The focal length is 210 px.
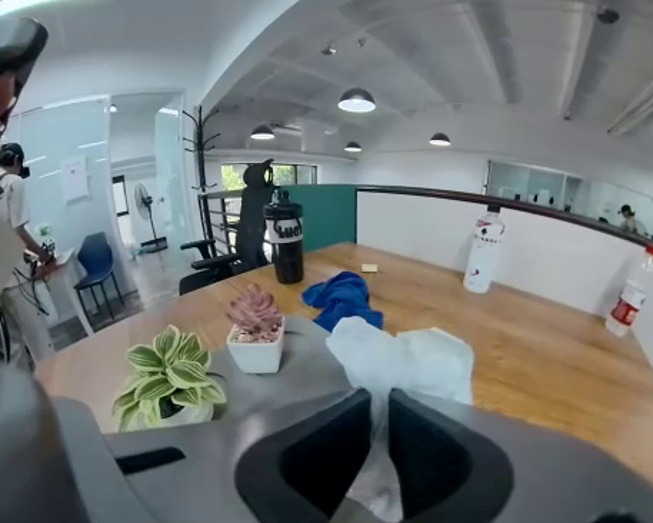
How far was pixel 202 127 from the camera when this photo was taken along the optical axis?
1.719m

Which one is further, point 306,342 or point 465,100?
point 465,100

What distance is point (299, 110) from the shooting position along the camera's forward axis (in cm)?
554.1

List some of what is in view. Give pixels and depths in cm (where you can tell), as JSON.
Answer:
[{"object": "black cup", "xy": [286, 233], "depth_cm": 48.4}, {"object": "red-labelled bottle", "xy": [629, 302]}, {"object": "white bottle", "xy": [487, 252], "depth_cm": 39.7}]

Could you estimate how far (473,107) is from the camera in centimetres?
421.5

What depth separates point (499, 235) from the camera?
1.239 feet

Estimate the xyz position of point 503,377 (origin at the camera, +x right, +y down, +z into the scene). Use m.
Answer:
(0.241, 0.162, 0.208)

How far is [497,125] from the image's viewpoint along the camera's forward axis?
3.914 meters

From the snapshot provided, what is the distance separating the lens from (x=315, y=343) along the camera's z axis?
0.258 meters

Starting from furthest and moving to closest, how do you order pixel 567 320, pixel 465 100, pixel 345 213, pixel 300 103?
1. pixel 300 103
2. pixel 465 100
3. pixel 345 213
4. pixel 567 320

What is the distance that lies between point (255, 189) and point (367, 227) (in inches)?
36.39

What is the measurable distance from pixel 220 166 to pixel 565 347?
271.09 inches

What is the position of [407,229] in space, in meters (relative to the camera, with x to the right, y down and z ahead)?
(0.263, -0.111, 0.674)

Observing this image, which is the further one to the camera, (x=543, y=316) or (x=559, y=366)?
(x=543, y=316)

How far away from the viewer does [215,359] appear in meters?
0.247

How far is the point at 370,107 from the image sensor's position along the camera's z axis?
8.800ft

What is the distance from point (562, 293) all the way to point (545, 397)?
0.386m

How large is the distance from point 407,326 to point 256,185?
1.317 m
